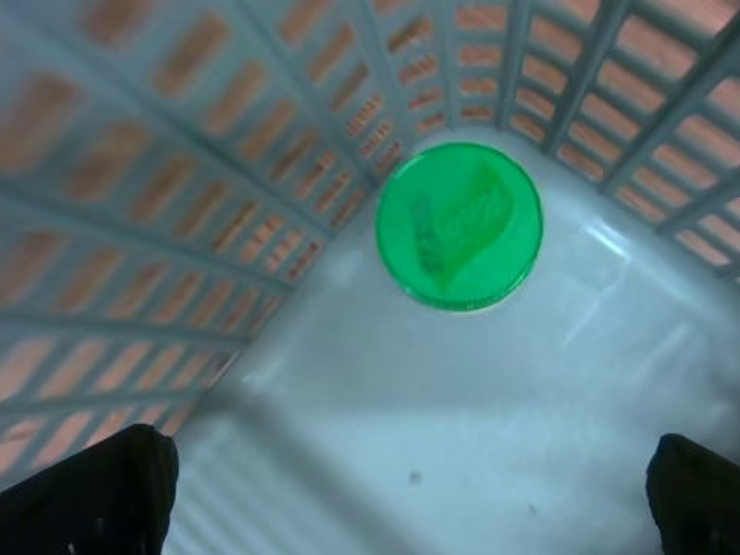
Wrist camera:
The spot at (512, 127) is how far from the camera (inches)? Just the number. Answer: 10.2
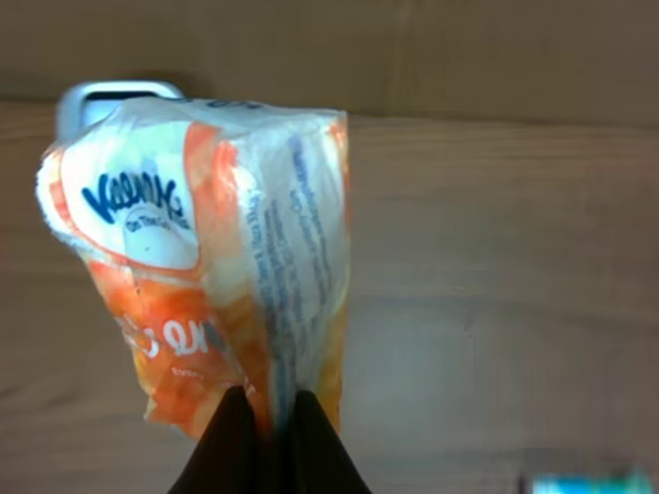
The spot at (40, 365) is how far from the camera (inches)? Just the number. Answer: 14.7
